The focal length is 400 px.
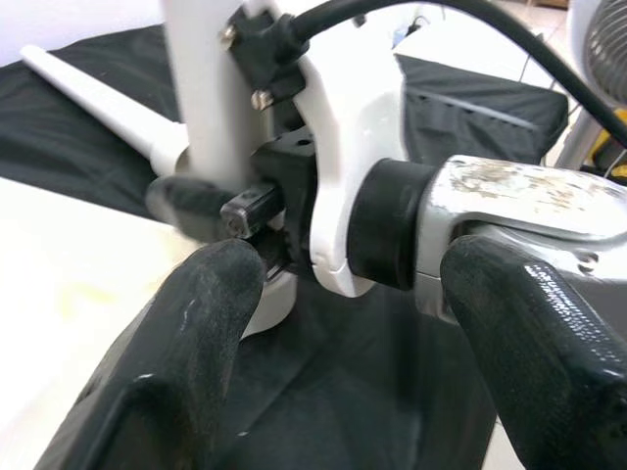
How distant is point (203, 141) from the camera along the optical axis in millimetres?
160

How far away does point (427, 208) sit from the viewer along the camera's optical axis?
0.123 metres

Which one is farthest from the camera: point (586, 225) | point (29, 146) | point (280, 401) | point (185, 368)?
point (29, 146)

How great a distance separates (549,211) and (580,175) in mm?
24

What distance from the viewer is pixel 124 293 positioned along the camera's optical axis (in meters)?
0.214

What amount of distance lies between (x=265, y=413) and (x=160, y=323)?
13.5 centimetres

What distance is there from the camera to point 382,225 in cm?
13.4

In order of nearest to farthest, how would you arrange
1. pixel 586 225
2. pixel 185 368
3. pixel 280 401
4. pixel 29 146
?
pixel 185 368 → pixel 586 225 → pixel 280 401 → pixel 29 146

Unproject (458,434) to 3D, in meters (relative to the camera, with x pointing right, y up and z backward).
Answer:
(0.062, -0.089, -0.178)

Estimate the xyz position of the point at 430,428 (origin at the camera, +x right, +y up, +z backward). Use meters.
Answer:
(0.050, -0.086, -0.178)

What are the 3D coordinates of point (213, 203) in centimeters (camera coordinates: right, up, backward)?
(-4.2, 1.3, -16.0)

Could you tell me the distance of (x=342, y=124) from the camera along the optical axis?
4.93 inches

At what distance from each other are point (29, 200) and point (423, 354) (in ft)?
0.896

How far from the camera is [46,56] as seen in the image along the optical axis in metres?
0.425

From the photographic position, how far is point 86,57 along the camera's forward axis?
1.544 feet

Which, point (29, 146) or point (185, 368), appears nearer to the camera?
point (185, 368)

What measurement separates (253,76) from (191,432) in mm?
102

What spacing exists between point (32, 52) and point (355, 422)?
50.4cm

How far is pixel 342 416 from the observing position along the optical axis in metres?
0.181

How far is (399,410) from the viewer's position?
18.4 centimetres

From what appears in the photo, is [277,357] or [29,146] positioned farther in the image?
[29,146]

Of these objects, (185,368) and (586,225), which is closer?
(185,368)

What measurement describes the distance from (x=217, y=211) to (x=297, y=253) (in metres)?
0.036
